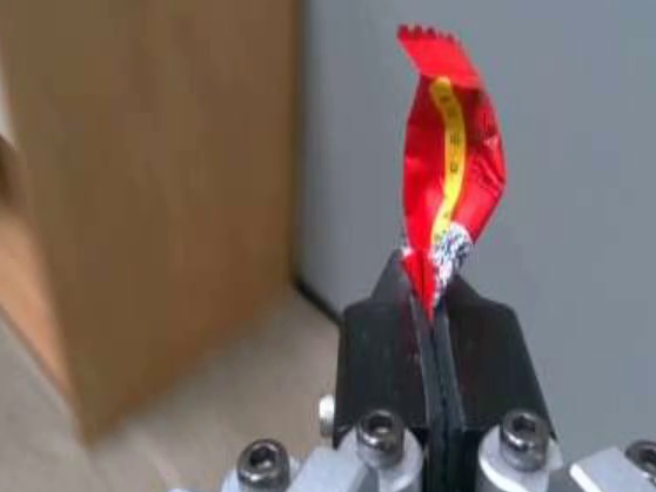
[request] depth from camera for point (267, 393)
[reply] Looking through the camera, point (267, 393) is about 69.5 centimeters away.
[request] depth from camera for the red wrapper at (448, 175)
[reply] Looking through the camera, the red wrapper at (448, 175) is about 12.4 centimeters away.
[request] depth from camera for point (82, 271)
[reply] Looking through the camera, point (82, 271) is about 54.0 centimeters away.
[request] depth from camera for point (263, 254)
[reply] Looking through the camera, point (263, 254) is about 71.4 centimeters away.
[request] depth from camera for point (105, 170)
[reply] Looking through the camera, point (105, 170) is about 52.4 centimeters away.
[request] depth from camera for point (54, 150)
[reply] Looking through the camera, point (54, 150) is about 48.6 centimeters away.
